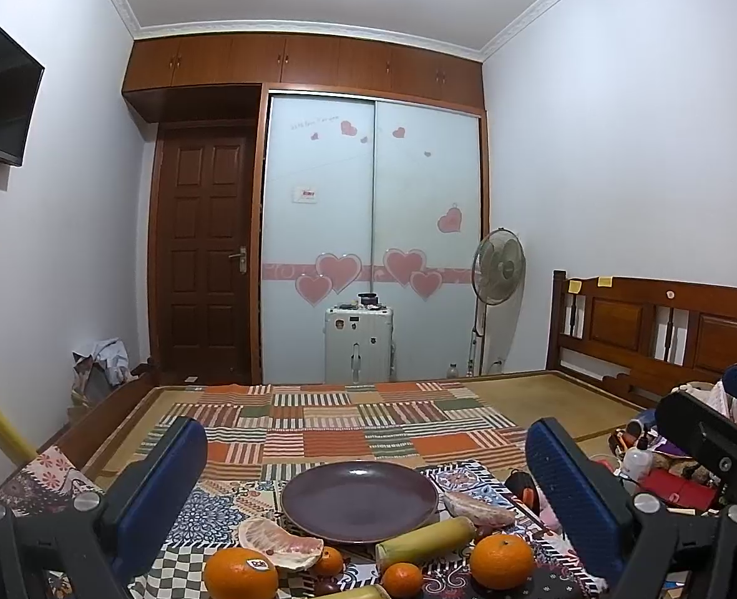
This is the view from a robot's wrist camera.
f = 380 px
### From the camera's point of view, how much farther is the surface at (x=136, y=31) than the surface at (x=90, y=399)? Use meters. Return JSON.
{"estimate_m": 0.27}

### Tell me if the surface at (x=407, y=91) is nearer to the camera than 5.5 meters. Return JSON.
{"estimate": true}

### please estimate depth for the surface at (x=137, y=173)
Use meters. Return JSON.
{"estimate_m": 2.49}

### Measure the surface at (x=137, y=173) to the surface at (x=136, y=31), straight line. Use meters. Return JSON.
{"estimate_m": 1.14}

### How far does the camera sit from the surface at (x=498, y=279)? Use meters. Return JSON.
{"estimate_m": 2.02}

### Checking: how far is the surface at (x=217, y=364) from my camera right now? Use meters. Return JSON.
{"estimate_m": 2.82}

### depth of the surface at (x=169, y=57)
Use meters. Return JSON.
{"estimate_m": 1.97}

